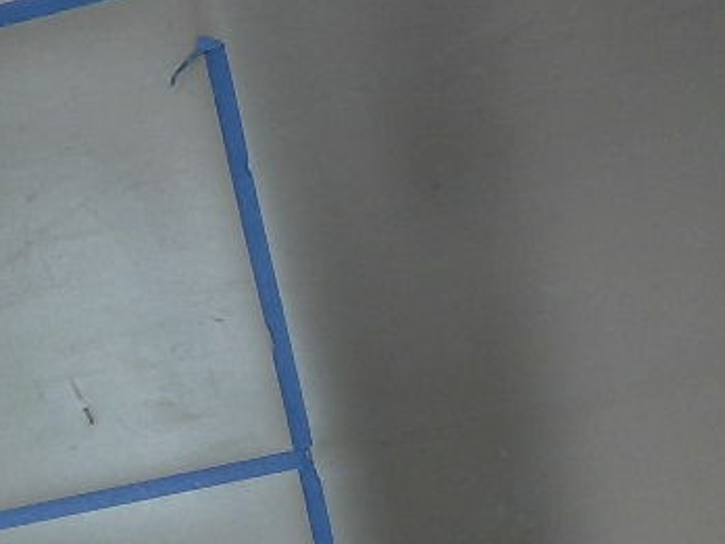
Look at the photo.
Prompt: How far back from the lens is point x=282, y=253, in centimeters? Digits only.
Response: 45.9

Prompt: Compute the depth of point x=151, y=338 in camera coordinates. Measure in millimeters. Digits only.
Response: 463

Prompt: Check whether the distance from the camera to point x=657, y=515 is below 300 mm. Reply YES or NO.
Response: NO

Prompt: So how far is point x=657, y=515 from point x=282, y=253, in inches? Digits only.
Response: 9.1

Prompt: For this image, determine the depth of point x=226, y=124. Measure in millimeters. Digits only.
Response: 445

